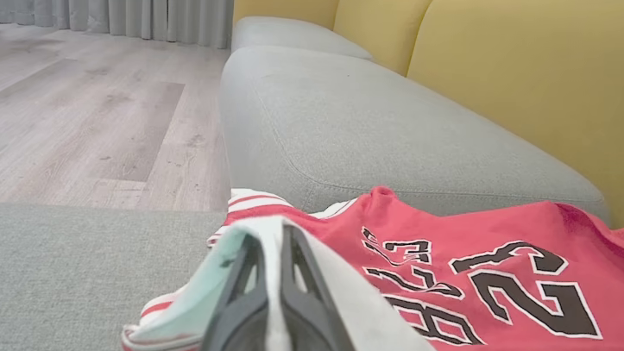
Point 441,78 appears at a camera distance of 138.7 cm.
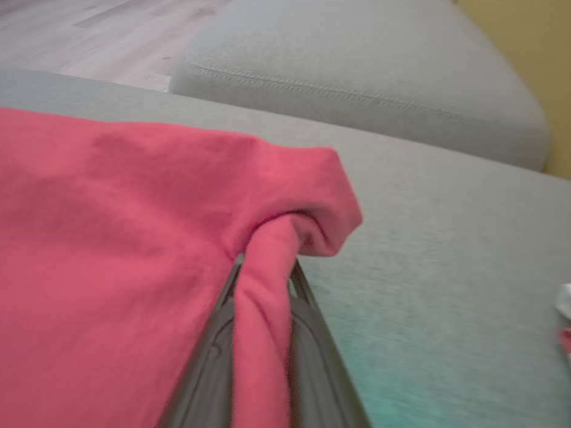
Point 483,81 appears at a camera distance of 44.5 cm.
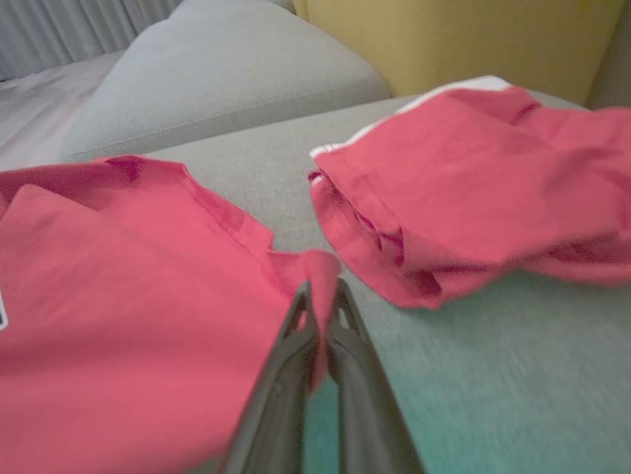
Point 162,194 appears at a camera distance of 22.1 cm.
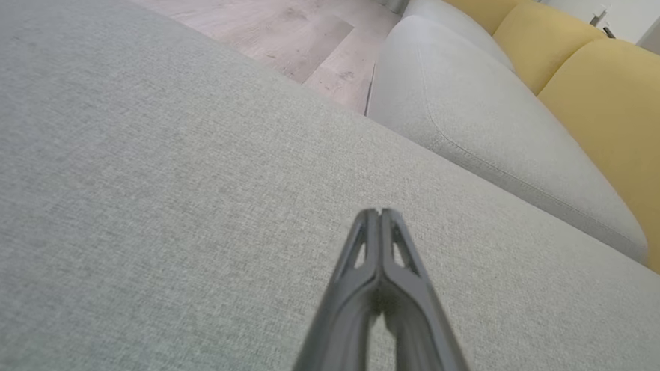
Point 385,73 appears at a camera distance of 104.5 cm.
